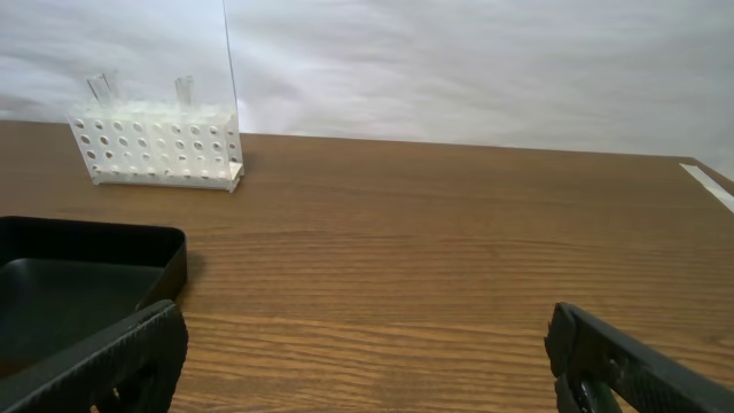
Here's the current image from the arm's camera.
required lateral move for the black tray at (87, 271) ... Left
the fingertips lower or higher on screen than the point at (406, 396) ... Higher
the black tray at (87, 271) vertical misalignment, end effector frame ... 14 cm down
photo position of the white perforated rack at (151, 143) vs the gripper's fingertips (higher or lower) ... Higher
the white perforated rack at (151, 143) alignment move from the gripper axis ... 26 cm left, 7 cm down
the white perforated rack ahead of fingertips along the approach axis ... 35 cm
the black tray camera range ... 34 cm
